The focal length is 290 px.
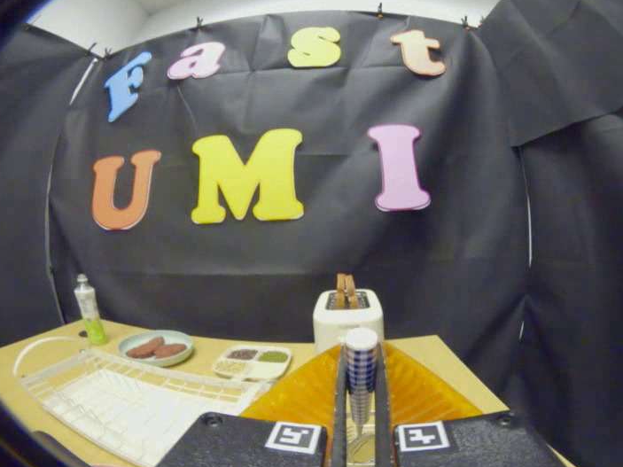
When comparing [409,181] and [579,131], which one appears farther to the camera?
[409,181]

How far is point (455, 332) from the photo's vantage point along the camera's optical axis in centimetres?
75.4

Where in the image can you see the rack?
(133, 401)

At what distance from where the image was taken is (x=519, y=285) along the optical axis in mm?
699

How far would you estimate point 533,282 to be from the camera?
2.163 ft

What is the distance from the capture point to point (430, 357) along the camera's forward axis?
0.502 m

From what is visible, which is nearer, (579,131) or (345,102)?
(579,131)

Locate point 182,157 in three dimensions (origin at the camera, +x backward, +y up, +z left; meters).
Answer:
(-0.826, 0.276, 0.429)

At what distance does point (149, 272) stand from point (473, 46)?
155.5 cm

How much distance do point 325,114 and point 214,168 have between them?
0.393 metres

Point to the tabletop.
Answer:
[4,375]

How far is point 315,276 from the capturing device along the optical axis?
2.603 feet

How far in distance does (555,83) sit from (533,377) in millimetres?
1026

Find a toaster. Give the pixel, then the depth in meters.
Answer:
[347,317], 0.440 meters

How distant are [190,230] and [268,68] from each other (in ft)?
2.212

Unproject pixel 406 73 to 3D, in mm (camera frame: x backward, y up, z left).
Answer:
(-812, 653, -302)

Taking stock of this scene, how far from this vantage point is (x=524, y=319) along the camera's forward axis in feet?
2.228

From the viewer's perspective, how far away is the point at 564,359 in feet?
1.492

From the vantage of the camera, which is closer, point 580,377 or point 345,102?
point 580,377

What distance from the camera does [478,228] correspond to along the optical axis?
757 millimetres

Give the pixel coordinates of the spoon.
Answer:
(361, 370)

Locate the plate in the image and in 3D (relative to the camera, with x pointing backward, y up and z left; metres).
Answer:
(156,351), at (-0.566, -0.321, 0.398)
